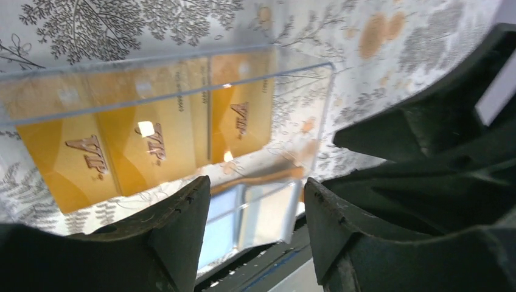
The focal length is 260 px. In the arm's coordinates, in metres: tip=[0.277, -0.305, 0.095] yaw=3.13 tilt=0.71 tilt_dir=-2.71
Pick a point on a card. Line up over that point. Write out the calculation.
Card: pixel (242, 100)
Spot straight below the gripper: (199, 133)
Error right in the image: about 0.038 m
Error up in the image: about 0.016 m
Image right, in the arm's axes = (cos(yaw), sin(yaw)) = (cos(3.13), sin(3.13)) = (-1.000, 0.012)
Image up, in the arm's axes = (-sin(yaw), cos(yaw)) = (-0.012, -1.000)
Move = error right * image right + error up * image up = 0.038 * (-1.000, 0.012) + 0.016 * (-0.012, -1.000) = (-0.038, -0.016) m
New position = tip + move = (0.277, -0.305) + (-0.038, -0.016) = (0.239, -0.321) m
Length of the move = sqrt((-0.038)^2 + (-0.016)^2) = 0.041 m
Lined up already (within 0.02 m)? 0.041 >= 0.02, so no
